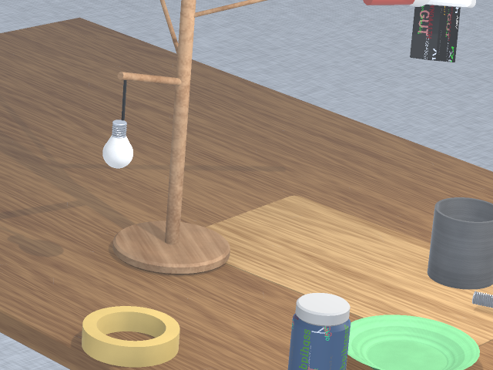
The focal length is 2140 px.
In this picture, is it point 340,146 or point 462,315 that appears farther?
point 340,146

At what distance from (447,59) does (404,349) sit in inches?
33.26

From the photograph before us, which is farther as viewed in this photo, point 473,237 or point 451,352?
point 473,237

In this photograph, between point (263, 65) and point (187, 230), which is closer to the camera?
point (187, 230)

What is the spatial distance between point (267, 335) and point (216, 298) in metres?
0.11

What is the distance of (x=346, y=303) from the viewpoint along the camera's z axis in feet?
7.36

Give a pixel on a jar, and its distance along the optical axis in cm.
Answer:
(320,333), 221.8 cm

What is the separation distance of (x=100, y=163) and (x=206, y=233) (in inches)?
11.81

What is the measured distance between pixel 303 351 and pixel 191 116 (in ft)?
2.99

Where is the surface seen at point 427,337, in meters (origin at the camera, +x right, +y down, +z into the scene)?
(0.203, 0.171, 2.404)

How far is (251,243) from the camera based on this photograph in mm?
2649

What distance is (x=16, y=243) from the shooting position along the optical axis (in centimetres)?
259.2

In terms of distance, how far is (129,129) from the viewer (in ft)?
9.88

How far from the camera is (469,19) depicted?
245.54 inches

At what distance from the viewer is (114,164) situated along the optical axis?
8.080 feet

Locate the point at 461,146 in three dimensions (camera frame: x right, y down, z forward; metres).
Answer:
(0.518, -0.092, 5.178)

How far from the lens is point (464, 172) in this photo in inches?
116.26

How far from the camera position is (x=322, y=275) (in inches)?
101.18
